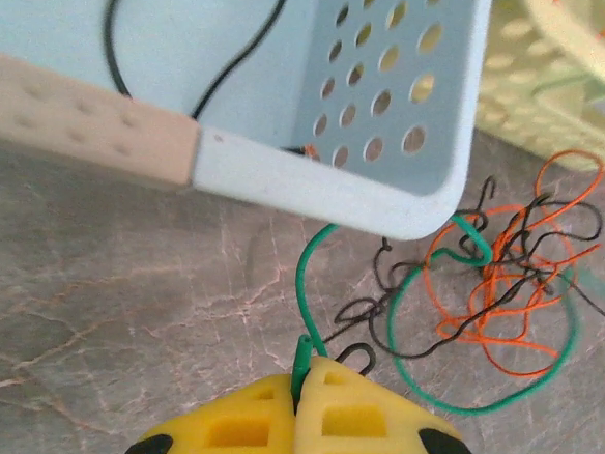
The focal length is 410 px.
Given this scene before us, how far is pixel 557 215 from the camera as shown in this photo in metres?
0.271

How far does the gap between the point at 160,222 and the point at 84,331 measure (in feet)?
0.143

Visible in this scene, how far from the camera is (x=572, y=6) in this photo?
0.899 feet

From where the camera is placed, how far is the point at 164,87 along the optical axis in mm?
143

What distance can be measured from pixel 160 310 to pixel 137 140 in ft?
0.314

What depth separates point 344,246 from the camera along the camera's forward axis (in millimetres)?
184

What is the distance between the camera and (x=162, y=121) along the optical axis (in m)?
0.064

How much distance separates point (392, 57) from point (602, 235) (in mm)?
264

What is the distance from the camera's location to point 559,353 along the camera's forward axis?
272mm

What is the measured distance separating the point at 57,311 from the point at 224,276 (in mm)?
57

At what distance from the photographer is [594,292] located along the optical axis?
0.295 metres

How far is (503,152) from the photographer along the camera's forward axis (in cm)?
24.4

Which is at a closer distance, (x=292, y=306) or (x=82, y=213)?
(x=82, y=213)

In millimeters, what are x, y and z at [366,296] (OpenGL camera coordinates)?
(30, -33, -190)

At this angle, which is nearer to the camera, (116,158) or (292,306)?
(116,158)

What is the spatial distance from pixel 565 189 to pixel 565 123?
101 millimetres

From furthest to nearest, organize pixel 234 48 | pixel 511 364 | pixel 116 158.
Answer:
1. pixel 511 364
2. pixel 234 48
3. pixel 116 158

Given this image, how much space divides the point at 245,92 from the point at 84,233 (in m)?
0.078

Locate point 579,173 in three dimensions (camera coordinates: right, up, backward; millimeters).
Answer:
(192, 37, -286)

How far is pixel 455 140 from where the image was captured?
0.099 m

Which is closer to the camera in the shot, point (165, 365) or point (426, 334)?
point (165, 365)

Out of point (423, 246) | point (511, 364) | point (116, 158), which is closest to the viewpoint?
point (116, 158)

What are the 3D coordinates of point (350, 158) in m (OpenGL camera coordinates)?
(0.015, 0.022, -0.132)
